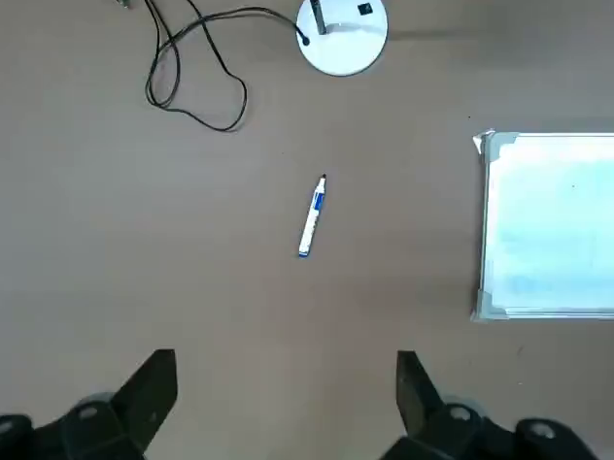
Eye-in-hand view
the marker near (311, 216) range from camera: 23.8in.
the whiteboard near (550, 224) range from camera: 23.2in.
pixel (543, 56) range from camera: 22.6in.
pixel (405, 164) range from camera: 23.6in.
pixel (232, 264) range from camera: 24.6in.
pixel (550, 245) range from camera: 23.3in.
